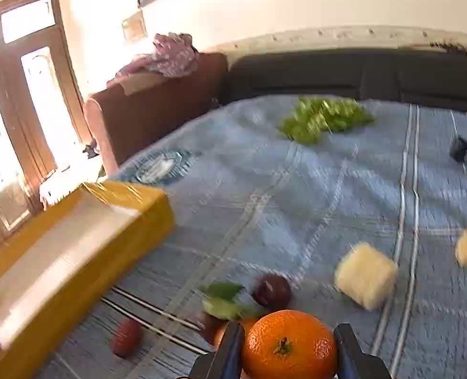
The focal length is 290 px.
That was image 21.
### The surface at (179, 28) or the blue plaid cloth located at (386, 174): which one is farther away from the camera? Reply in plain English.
That would be the surface at (179, 28).

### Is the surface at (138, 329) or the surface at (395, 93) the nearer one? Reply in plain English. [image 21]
Looks like the surface at (138, 329).

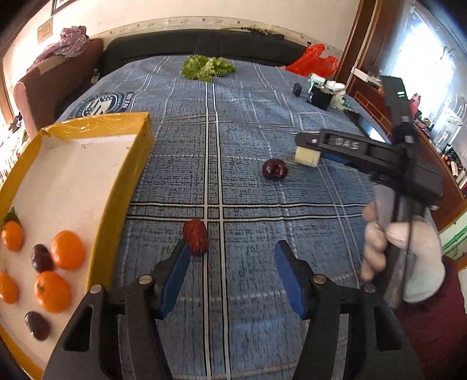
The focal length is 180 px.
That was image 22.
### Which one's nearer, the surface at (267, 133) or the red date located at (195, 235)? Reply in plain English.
It looks like the red date located at (195, 235) is nearer.

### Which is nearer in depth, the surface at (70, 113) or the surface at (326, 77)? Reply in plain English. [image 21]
Closer: the surface at (326, 77)

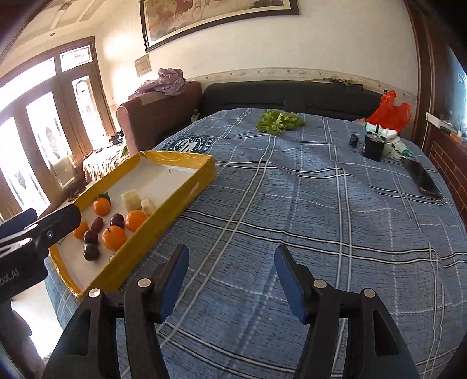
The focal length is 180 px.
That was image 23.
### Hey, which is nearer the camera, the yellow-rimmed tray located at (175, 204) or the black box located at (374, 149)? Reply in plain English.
The yellow-rimmed tray, by the look of it.

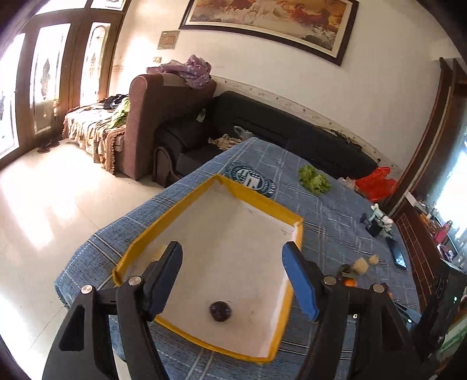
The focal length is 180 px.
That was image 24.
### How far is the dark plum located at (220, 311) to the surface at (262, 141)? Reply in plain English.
72 cm or so.

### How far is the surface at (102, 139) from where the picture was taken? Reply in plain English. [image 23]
246 cm or so.

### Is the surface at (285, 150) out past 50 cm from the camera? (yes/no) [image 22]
No

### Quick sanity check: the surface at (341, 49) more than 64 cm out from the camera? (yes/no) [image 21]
Yes

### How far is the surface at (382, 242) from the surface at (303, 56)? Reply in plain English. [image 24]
About 171 cm, straight-line.

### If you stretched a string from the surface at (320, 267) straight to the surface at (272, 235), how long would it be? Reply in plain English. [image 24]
Close to 13 cm.

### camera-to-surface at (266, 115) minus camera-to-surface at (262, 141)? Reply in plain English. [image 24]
About 72 cm.

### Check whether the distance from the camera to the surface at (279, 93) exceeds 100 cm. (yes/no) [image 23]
Yes

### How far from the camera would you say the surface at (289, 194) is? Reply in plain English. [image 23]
The camera is 27 cm from the surface at (289, 194).

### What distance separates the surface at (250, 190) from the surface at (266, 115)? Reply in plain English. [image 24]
About 135 cm, straight-line.

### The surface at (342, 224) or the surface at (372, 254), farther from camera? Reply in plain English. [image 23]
The farther one is the surface at (342, 224).

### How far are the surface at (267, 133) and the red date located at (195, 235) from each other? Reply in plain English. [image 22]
About 19 cm.

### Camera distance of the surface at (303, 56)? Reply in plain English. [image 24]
124 cm, roughly.

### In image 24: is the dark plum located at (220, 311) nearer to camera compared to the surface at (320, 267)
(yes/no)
Yes

